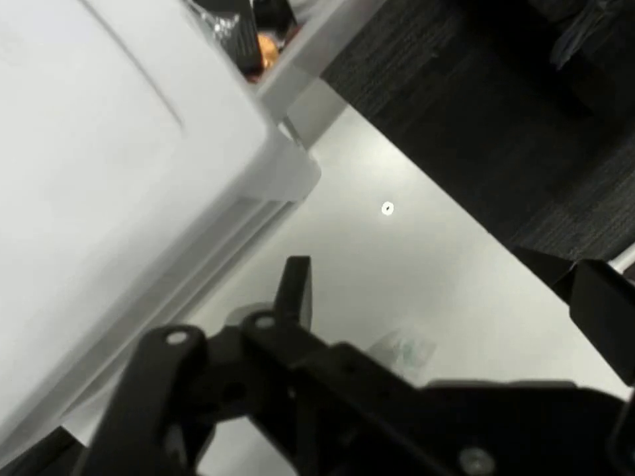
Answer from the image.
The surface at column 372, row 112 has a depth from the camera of 1.089 m.
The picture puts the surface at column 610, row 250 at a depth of 1.066 m.
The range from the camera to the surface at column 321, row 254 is 0.325 m.
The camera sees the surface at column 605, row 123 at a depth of 1.045 m.
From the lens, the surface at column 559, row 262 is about 0.839 m away.
